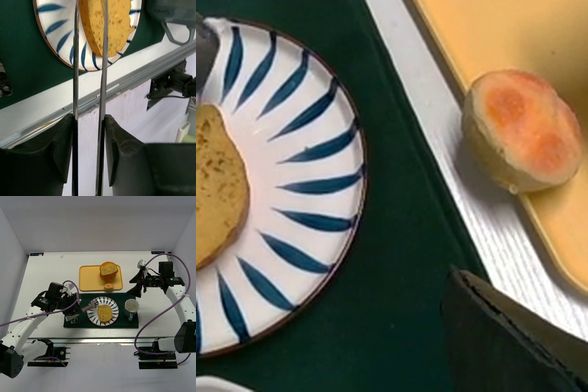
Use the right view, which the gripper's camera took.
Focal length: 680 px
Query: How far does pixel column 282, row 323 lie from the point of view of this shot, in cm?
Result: 33 centimetres
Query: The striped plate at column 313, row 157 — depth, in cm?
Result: 37 centimetres
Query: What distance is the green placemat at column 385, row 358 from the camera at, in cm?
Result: 33 centimetres
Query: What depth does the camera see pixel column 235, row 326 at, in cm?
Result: 34 centimetres
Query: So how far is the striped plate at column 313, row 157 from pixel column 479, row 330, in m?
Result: 0.25 metres
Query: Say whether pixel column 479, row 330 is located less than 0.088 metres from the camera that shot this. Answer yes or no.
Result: no
